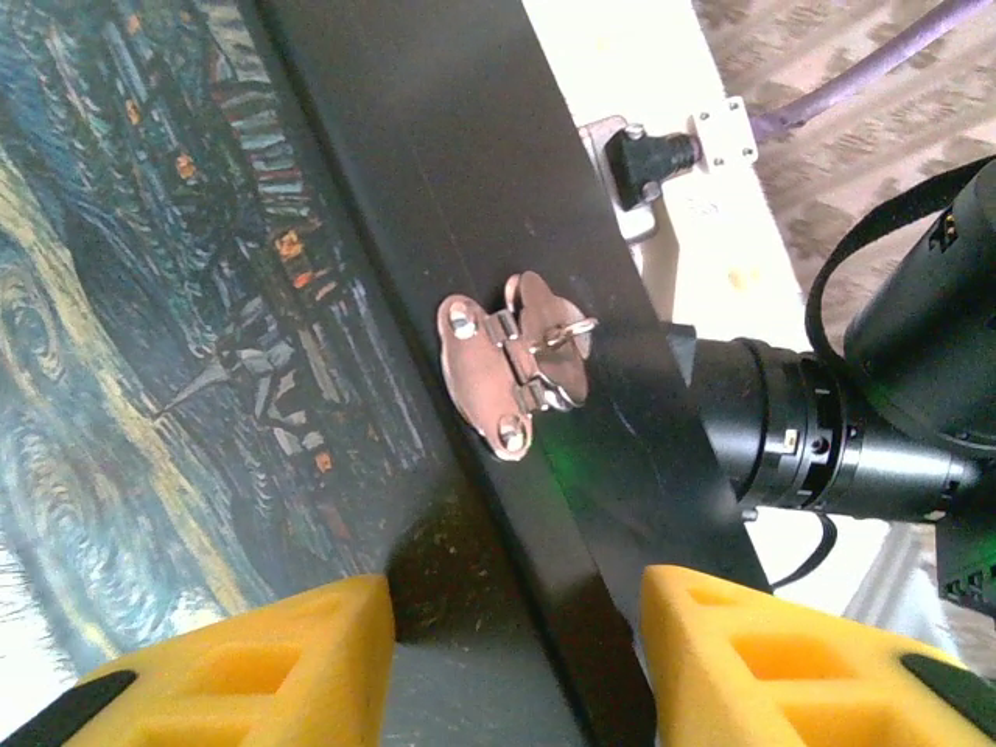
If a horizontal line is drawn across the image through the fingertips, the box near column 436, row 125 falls above it.
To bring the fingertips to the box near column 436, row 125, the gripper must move 1.2 cm to the left, 6.6 cm up and 2.6 cm forward.
